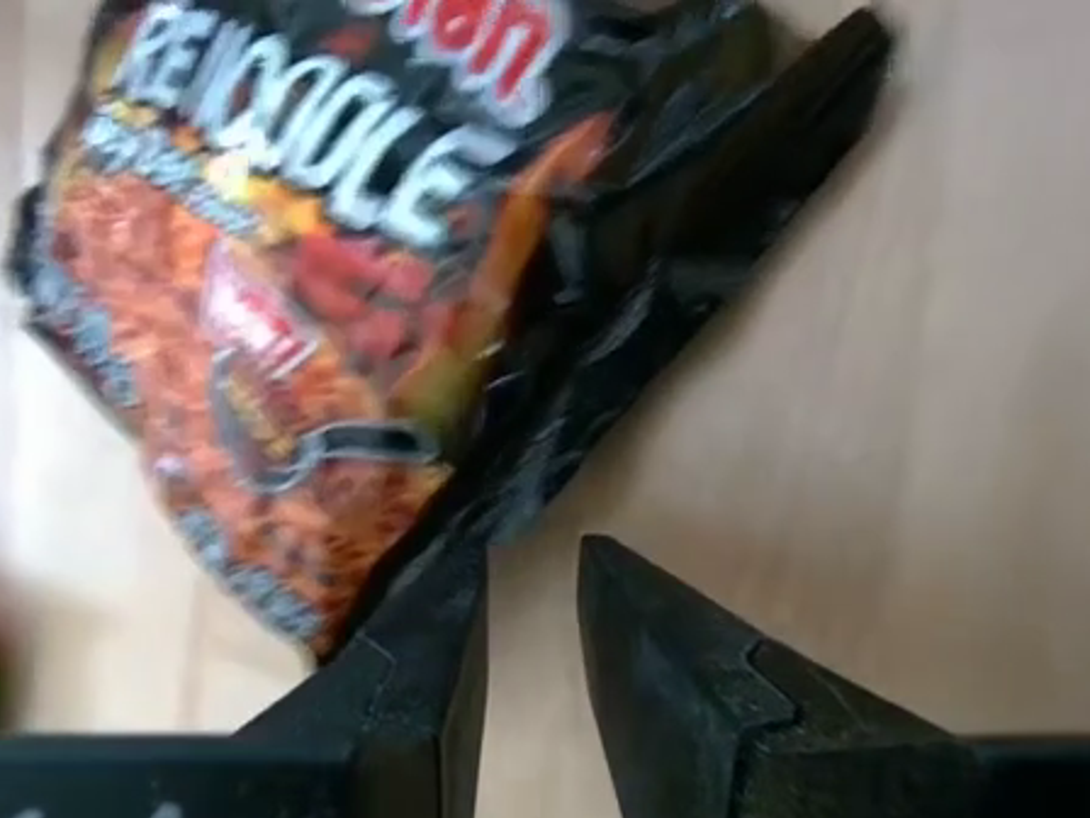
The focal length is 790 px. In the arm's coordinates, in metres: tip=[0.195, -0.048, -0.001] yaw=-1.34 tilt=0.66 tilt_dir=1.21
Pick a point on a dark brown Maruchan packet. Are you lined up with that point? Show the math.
Dark brown Maruchan packet: at (400, 215)
Where the gripper would land, going straight down: (591, 569)
Error right in the image ≈ -0.012 m
Error up in the image ≈ 0.050 m
Image right, in the arm's axes = (cos(yaw), sin(yaw)) = (cos(-1.34), sin(-1.34)) = (0.229, -0.973)
Image up, in the arm's axes = (-sin(yaw), cos(yaw)) = (0.973, 0.229)
Move = error right × image right + error up × image up = -0.012 × (0.229, -0.973) + 0.050 × (0.973, 0.229) = (0.046, 0.023) m
Target = tip + move = (0.195, -0.048) + (0.046, 0.023) = (0.241, -0.025) m
Distance to move = √(0.046² + 0.023²) = 0.051 m
Lined up (within 0.02 m)? 0.051 ≥ 0.02, so no
